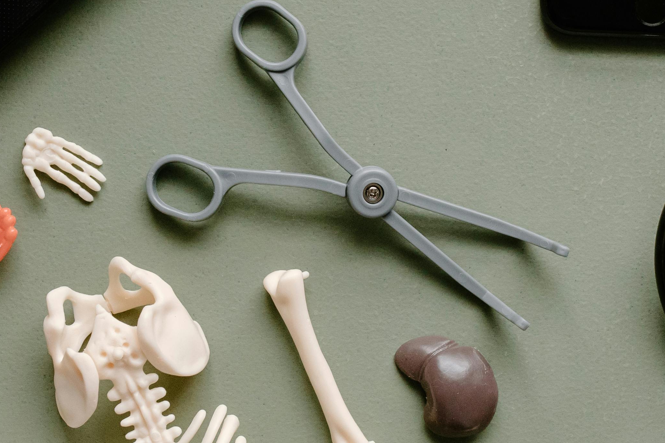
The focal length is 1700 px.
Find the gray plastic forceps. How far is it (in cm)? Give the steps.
Pixel: (356, 186)
Edges: (170, 154), (563, 253)
Size in the image = √((563 - 170)² + (253 - 154)²) = 405 px
Physical size ≈ 12.3 cm
Distance from the camera = focal length × physical size / size in the image = 1700 × 12.3 / 405 = 51.6 cm
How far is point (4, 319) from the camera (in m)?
0.527
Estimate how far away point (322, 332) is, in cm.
53.1
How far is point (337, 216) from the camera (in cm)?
53.1
